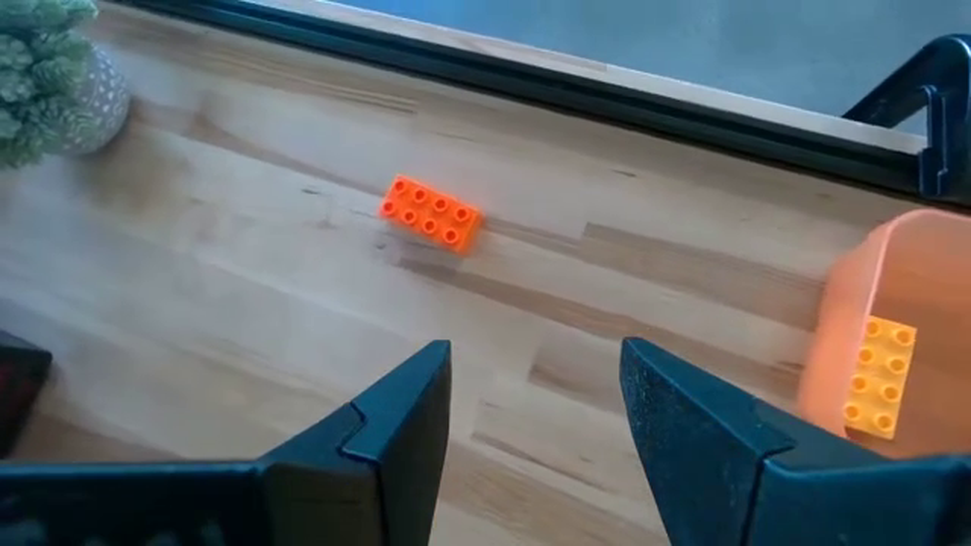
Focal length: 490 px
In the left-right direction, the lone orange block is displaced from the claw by 0.053 m to the left.
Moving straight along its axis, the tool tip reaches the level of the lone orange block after 0.228 m.
